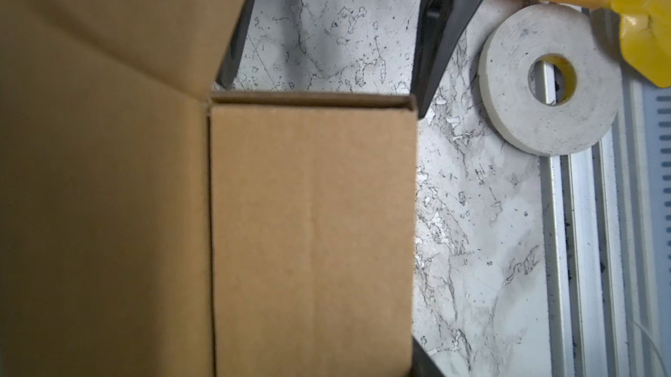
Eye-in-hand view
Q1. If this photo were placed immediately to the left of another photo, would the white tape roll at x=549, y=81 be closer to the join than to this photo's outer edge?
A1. yes

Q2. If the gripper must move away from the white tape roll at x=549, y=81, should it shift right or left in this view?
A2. left

